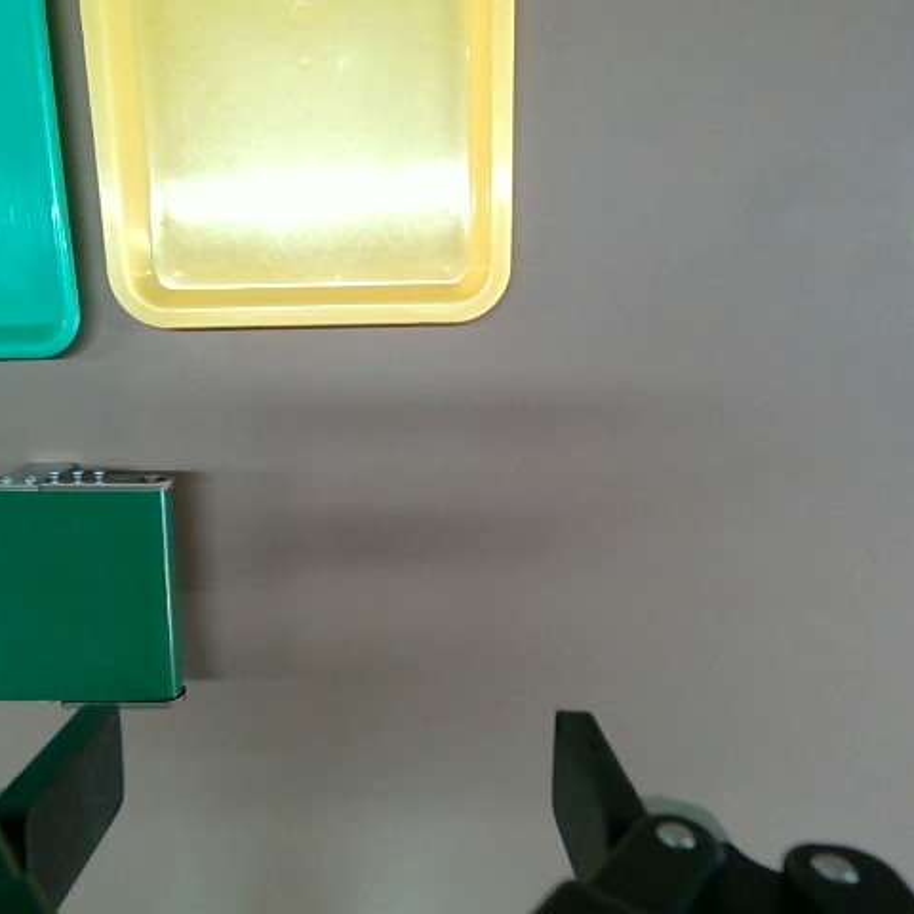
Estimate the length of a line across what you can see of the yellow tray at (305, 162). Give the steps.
Real size ≈ 26.4 cm
Edges: (98, 164), (511, 164)
Size in pixels = 511 - 98 = 413 px
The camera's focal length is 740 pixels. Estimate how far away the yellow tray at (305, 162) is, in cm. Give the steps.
Distance from the camera = focal length · real size / size in pixels = 740 · 26.4 / 413 = 47.3 cm
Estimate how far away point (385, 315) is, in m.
0.50
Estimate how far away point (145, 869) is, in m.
0.62
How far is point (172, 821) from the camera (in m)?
0.61
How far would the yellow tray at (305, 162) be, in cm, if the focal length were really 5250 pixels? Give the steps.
Distance from the camera = focal length · real size / size in pixels = 5250 · 26.4 / 413 = 335.6 cm
